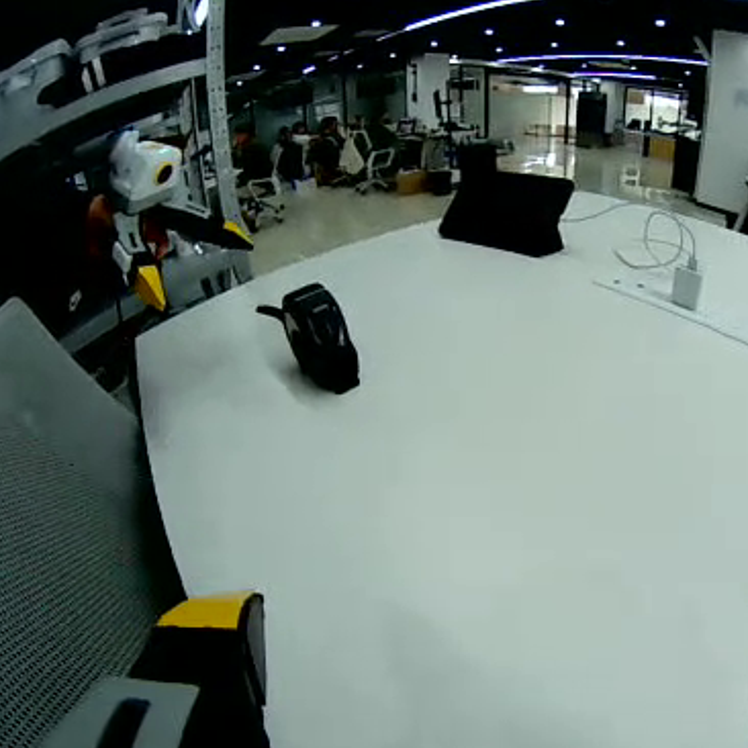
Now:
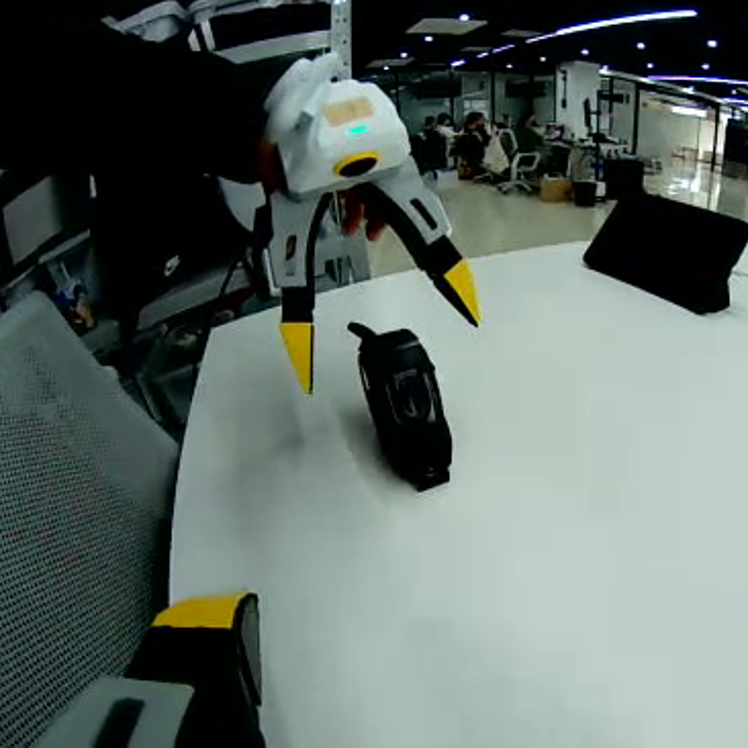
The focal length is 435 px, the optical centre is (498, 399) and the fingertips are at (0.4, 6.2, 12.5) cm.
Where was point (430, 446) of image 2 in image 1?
[341, 359]
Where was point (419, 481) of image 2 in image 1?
[338, 385]
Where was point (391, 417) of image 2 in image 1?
[312, 340]
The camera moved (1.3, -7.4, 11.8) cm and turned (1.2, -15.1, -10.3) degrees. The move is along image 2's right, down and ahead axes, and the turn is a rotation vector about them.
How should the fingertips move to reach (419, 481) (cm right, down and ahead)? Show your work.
Match in image 1: (338, 385)
Lens distortion: small
Corrected for the turn = (338, 385) rotated by (-1.2, 15.1, 10.3) degrees = (463, 378)
Disparity in y = 378 - 481 = -103 px
Pixels from centre = 378 - 399 = -21 px
Depth = (focal length * move down - pixels from centre * move ahead) / disparity = (435 * (-7.4) - (-21) * 11.8) / (-103) = (-3219 - (-247.8)) / (-103) = -2971.2 / (-103) = 28.8 cm
Right of the camera ≈ -5.4 cm
Down from the camera ≈ 5.6 cm
Offset = (right, down, depth) - fingertips = (-5.4, 5.6, 28.8) - (0.4, 6.2, 12.5) = (-5.8, -0.6, 16.3) cm
Between the fingers? no
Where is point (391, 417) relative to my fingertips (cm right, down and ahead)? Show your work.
Match in image 1: (312, 340)
Lens distortion: too large to triangulate
Estimated depth ≈ 27.0 cm
Right of the camera ≈ -6.8 cm
Down from the camera ≈ 1.2 cm
Offset = (right, down, depth) - fingertips = (-6.8, 1.2, 27.0) - (0.4, 6.2, 12.5) = (-7.2, -5.0, 14.5) cm
Between the fingers? no
